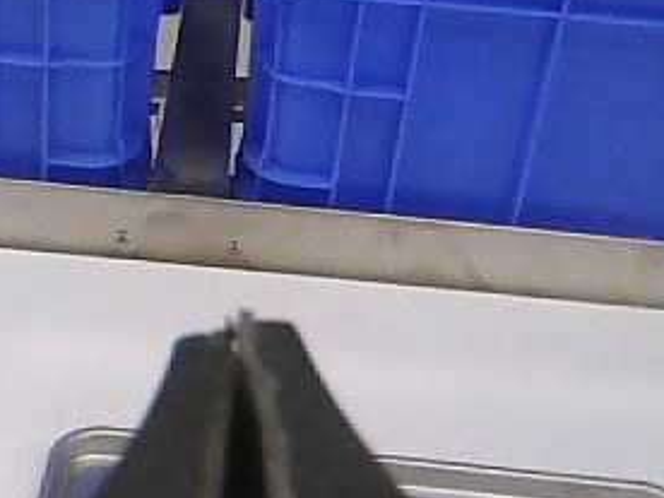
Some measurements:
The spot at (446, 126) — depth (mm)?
572

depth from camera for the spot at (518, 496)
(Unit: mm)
459

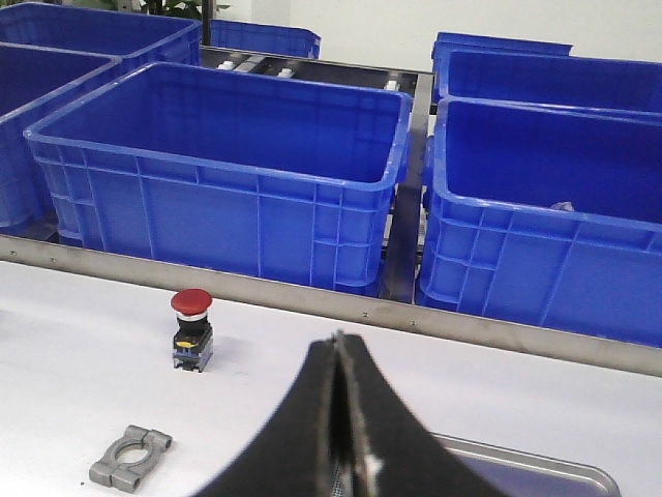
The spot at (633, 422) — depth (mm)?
490

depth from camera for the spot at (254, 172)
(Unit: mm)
536

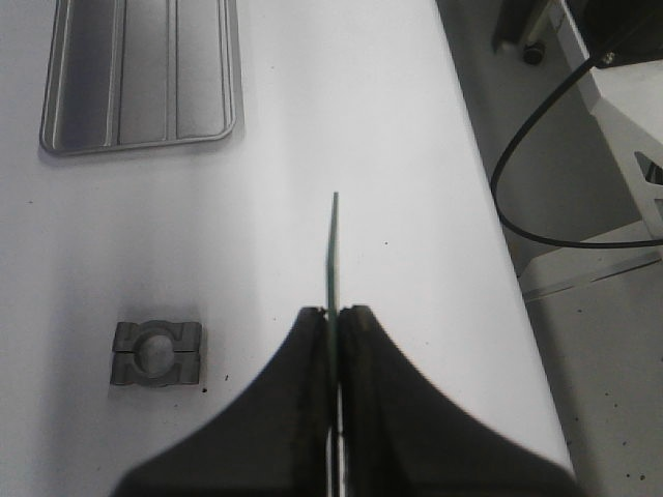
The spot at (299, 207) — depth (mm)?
365

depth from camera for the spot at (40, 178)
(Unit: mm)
377

